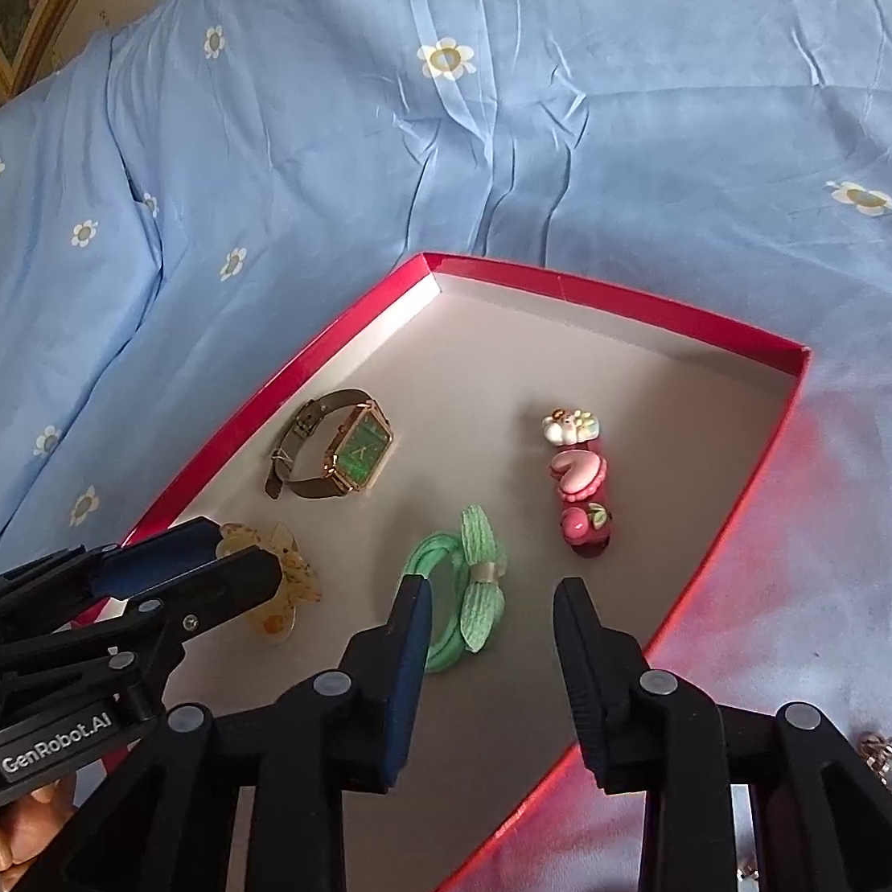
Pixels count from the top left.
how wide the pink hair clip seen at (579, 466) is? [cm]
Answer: 1.6 cm.
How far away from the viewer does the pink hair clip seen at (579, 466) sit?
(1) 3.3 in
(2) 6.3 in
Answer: 2
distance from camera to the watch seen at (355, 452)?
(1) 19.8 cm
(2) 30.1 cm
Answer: 1
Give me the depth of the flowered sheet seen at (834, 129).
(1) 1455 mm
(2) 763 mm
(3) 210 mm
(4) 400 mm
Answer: 3
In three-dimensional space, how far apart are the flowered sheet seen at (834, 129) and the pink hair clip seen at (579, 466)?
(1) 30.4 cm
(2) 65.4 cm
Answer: 1
